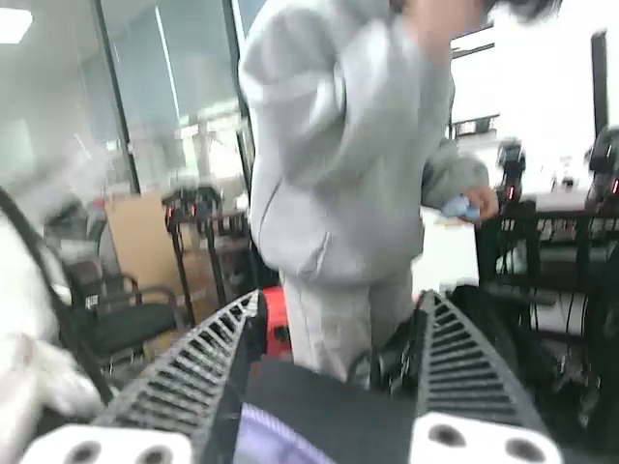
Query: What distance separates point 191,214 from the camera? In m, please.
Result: I'd estimate 2.262 m.
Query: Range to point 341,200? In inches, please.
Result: I'd say 24.8 in.
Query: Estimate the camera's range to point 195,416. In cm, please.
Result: About 8.6 cm.
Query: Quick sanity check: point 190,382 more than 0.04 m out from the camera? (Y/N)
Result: Y
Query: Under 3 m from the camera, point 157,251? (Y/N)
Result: Y
